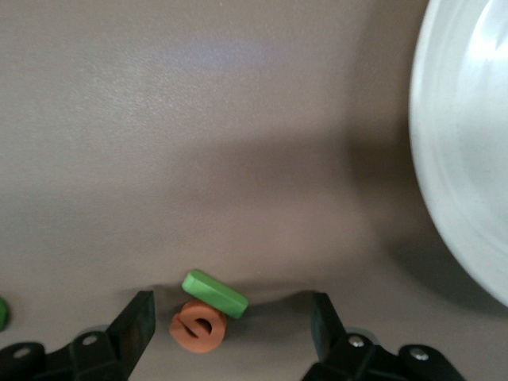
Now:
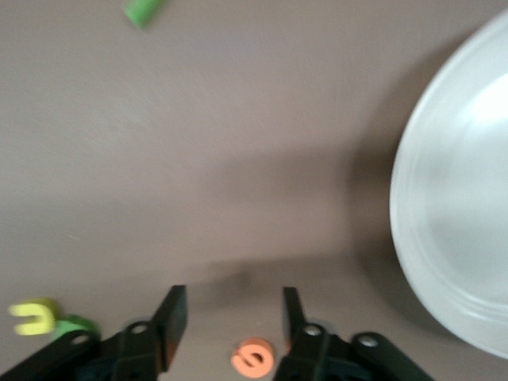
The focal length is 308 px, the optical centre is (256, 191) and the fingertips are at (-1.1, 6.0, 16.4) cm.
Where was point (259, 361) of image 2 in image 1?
[207, 330]
